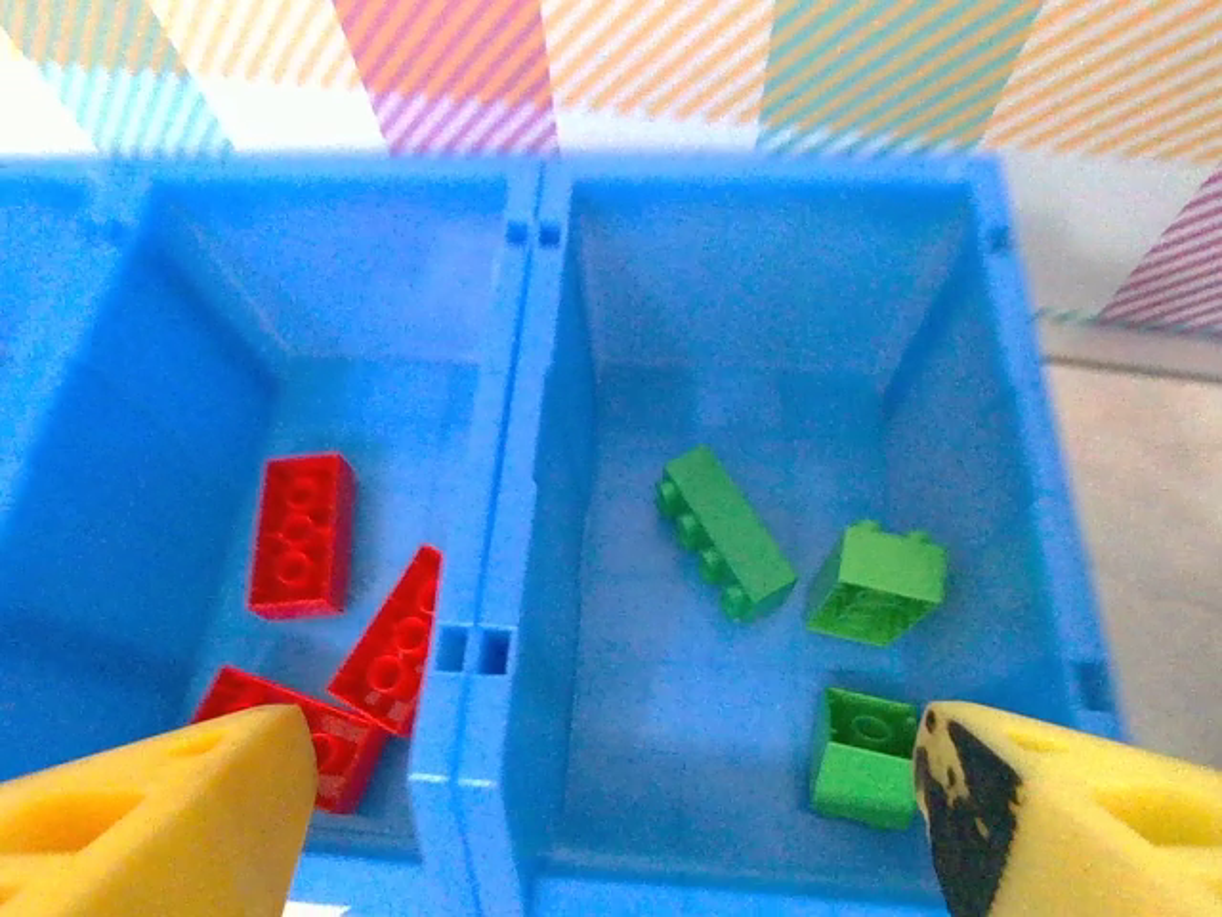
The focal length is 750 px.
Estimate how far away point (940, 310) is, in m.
0.262
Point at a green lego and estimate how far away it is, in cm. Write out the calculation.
Location: (718, 526)
Opposite edges: (676, 459), (771, 610)
Apparent size = sqrt((771 - 676)^2 + (610 - 459)^2) = 178 px
True size: about 6.7 cm
Distance = focal length * true size / apparent size = 750 * 6.7 / 178 = 28.2 cm
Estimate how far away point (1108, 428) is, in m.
0.324
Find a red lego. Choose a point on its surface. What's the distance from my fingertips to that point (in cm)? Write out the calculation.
Where the fingertips would meet: pixel (614, 744), depth: about 9.3 cm
Red lego: pixel (302, 535), depth: about 30.5 cm
Ahead = object depth - fingertip depth = 30.5 - 9.3 = 21.2 cm
Right of the fingertips: about -12.3 cm
Down from the fingertips: about -0.5 cm
Distance = sqrt(ahead^2 + right^2 + down^2) = sqrt(21.2^2 + (-12.3)^2 + (-0.5)^2) = 24.5 cm
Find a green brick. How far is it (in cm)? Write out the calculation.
Location: (867, 734)
Opposite edges: (859, 821), (876, 698)
Apparent size = sqrt((876 - 859)^2 + (821 - 698)^2) = 124 px
True size: about 4.1 cm
Distance = focal length * true size / apparent size = 750 * 4.1 / 124 = 24.8 cm
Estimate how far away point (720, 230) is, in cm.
26.2
